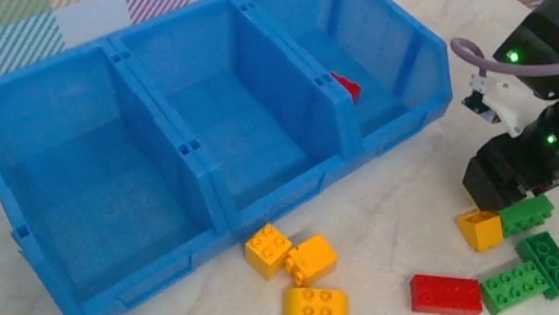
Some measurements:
Please state which is smaller in reality, the blue tray at [141, 149] or the yellow lego at [310, 307].

the yellow lego

For reaching the yellow lego at [310, 307], does the blue tray at [141, 149] go up or down in the picture?

down

Moving the yellow lego at [310, 307] toward the blue tray at [141, 149]: is that a move to the left or to the right in this view?

left

